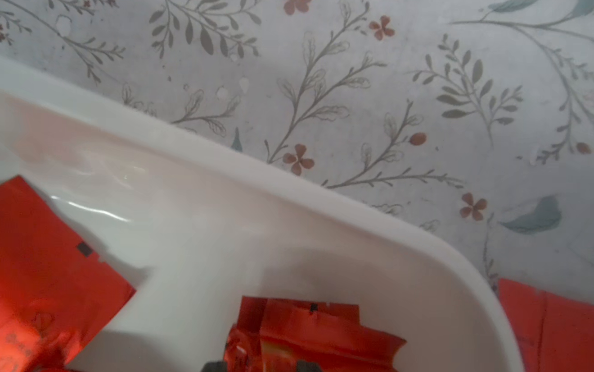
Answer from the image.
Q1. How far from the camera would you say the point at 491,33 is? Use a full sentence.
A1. Looking through the camera, the point at 491,33 is about 169mm away.

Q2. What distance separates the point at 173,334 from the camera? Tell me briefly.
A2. The depth at the point at 173,334 is 132mm.

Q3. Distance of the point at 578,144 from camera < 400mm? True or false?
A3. True

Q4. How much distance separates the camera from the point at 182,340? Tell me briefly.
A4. Measured from the camera, the point at 182,340 is 132mm away.

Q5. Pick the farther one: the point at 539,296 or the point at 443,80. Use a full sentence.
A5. Comparing the point at 443,80 and the point at 539,296, the more distant object is the point at 443,80.

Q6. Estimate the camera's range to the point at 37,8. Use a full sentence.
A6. The image puts the point at 37,8 at a depth of 156mm.

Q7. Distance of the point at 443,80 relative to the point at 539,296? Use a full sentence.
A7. The 3D distance between the point at 539,296 and the point at 443,80 comes to 100mm.

